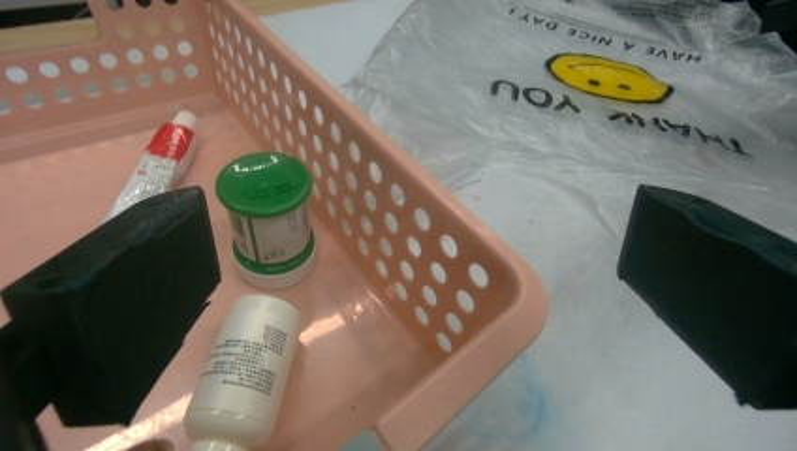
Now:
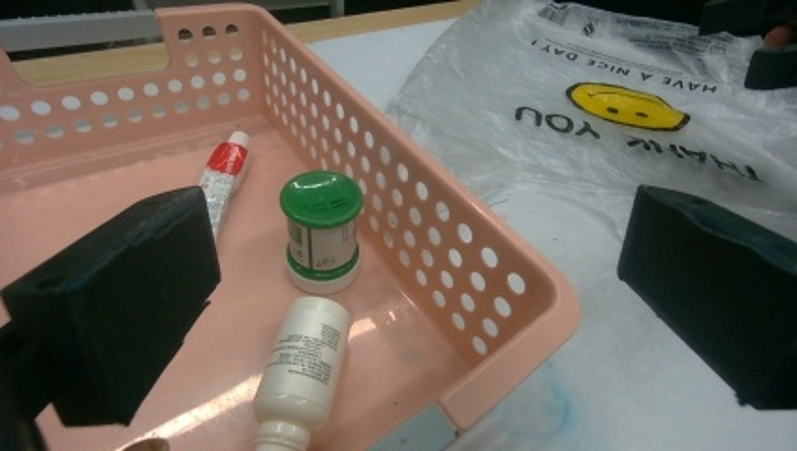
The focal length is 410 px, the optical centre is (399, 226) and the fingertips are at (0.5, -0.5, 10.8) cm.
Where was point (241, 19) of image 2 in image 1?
out of view
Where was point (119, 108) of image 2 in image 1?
[43, 86]
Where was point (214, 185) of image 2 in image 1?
[153, 172]
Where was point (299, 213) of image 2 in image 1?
[238, 201]
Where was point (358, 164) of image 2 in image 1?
[310, 144]
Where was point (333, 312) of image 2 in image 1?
[279, 312]
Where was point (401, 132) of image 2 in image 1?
[355, 108]
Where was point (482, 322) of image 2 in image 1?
[445, 317]
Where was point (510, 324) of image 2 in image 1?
[474, 319]
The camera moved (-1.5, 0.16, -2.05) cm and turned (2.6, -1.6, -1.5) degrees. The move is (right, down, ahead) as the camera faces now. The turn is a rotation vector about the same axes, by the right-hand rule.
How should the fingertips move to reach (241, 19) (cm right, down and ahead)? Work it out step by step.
In image 1: out of view, so can't triangulate
Estimated depth: about 27.6 cm
Right of the camera: about -10.7 cm
Down from the camera: about -14.1 cm
From the fingertips = (right, down, depth) - fingertips = (-10.7, -14.1, 27.6) - (0.5, -0.5, 10.8) = (-11.2, -13.6, 16.8) cm
Would closing now pinch that exact spot? no
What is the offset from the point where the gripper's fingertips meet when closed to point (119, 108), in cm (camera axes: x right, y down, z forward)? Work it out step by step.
In image 1: (43, 86)
Lens distortion: small
Corrected for the turn = (43, 86) rotated by (-2.6, 1.6, 1.5) degrees = (71, 101)
Disparity in x = 71 - 119 = -48 px
Pixels from centre = 71 - 399 = -328 px
Depth = (focal length * move right - pixels from centre * move ahead) / disparity = (410 * (-1.5) - (-328) * (-2.05)) / (-48) = (-615 - 672.4) / (-48) = -1287.4 / (-48) = 26.8 cm
Right of the camera: about -18.5 cm
Down from the camera: about -7.9 cm
From the fingertips = (right, down, depth) - fingertips = (-18.5, -7.9, 26.8) - (0.5, -0.5, 10.8) = (-19.0, -7.4, 16.0) cm
Would closing now pinch that exact spot? no
